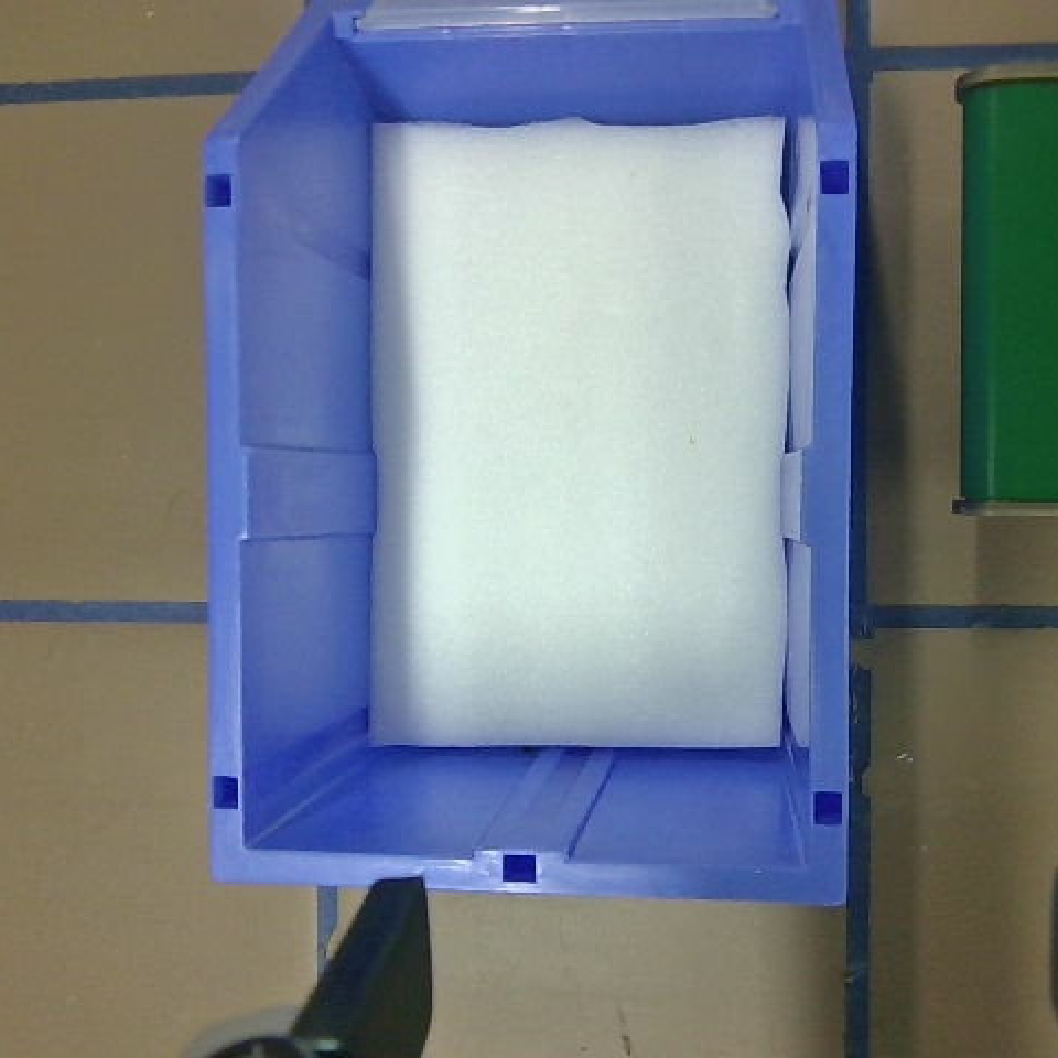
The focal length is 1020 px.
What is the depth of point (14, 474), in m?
0.470
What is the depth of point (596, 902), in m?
0.453
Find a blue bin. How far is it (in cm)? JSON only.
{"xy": [318, 805], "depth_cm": 36.3}
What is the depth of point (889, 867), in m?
0.442
